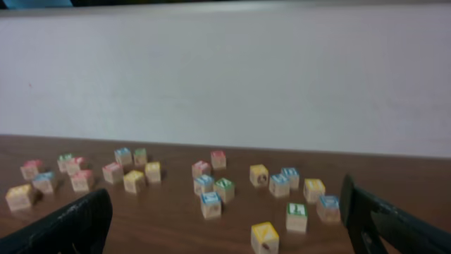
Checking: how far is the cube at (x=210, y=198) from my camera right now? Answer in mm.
Its depth is about 387 mm.
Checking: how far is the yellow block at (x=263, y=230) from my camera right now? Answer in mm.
Its depth is about 319 mm.
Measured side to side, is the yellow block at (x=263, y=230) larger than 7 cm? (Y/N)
N
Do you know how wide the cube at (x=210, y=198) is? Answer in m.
roughly 0.033 m
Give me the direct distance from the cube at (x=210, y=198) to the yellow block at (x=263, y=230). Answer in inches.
Straight line: 4.2 in.
